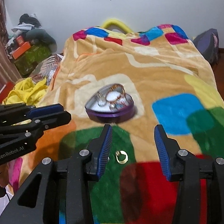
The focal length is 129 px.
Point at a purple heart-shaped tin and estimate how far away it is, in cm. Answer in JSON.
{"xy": [111, 111], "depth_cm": 23.4}
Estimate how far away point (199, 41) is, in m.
1.173
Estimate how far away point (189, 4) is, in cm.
104.0
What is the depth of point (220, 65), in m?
1.218
